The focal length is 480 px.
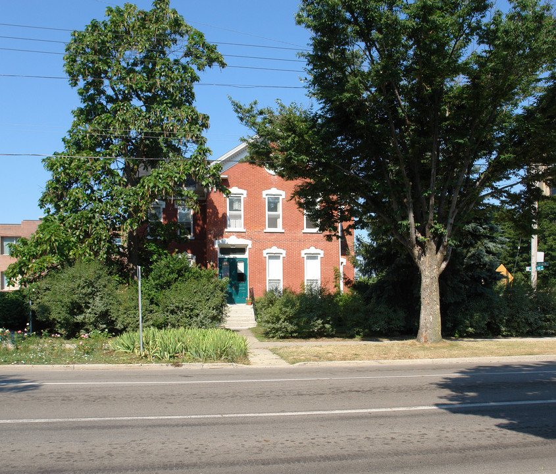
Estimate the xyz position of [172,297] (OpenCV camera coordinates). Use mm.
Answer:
(-3975, 2273, 18281)

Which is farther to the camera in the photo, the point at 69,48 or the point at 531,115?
the point at 69,48

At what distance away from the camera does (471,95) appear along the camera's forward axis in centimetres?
1474

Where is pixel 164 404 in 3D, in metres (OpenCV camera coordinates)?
(-1.99, 2.93, 8.48)

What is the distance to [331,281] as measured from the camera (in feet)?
90.2

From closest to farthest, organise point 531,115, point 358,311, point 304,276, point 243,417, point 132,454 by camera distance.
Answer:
point 132,454, point 243,417, point 531,115, point 358,311, point 304,276

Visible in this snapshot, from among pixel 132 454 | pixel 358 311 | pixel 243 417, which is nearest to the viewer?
pixel 132 454

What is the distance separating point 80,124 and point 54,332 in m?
8.65

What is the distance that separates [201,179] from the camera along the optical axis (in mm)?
20531

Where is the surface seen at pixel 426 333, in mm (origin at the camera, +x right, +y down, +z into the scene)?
(5116, 3331, 16734)

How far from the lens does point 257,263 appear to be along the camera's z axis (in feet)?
87.7

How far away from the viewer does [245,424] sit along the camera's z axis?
23.5ft

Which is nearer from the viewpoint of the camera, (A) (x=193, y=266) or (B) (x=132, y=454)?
(B) (x=132, y=454)

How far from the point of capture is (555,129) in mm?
15492

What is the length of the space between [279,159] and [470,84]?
6.43 metres

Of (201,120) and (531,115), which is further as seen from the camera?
(201,120)

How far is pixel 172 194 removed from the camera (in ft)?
64.6

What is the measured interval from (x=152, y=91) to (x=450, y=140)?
489 inches

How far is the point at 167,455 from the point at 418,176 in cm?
1337

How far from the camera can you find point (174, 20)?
20500 mm

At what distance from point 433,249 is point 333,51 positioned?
24.2 ft

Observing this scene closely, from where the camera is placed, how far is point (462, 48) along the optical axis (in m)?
15.0

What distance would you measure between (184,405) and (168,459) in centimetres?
275
